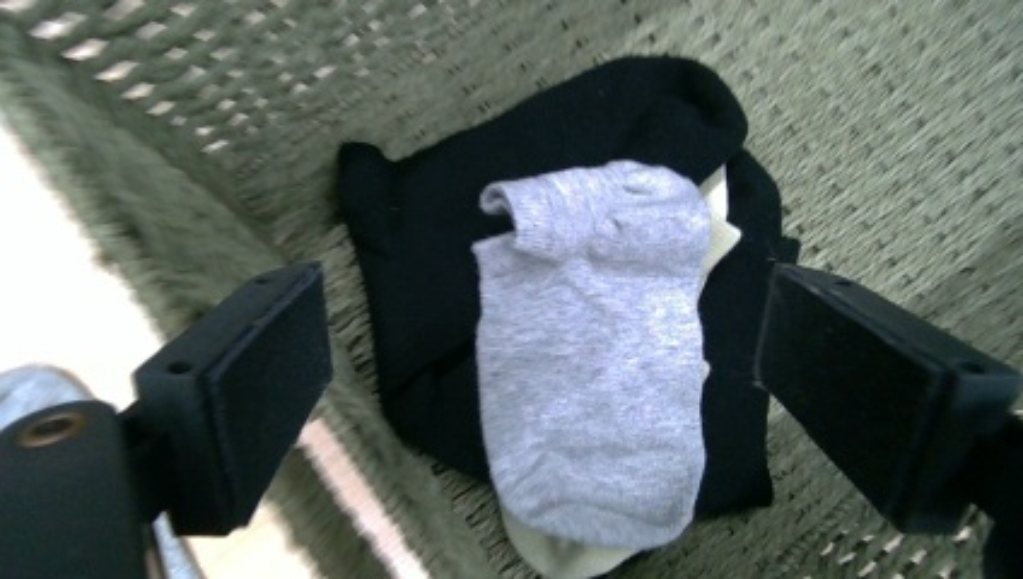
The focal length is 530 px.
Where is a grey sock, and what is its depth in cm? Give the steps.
Position in the image: (592, 334)
Endpoints: (584, 540), (592, 169)
Size in the image = sqrt((592 - 584)^2 + (540 - 169)^2) = 371 px
Physical size ≈ 11.8 cm
Depth = focal length * physical size / size in the image = 530 * 11.8 / 371 = 16.9 cm
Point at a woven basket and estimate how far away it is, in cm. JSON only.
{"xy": [182, 102], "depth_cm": 16.2}
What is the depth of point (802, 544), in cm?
20.7
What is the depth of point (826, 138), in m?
0.23
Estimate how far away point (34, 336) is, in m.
0.21
